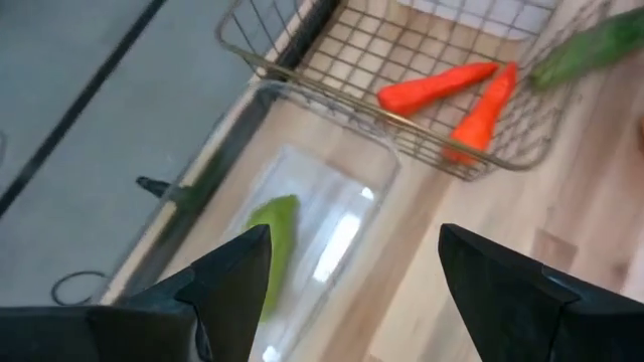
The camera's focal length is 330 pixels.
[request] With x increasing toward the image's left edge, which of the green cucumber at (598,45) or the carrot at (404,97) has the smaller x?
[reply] the green cucumber
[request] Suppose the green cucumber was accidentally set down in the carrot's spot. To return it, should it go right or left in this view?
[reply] right
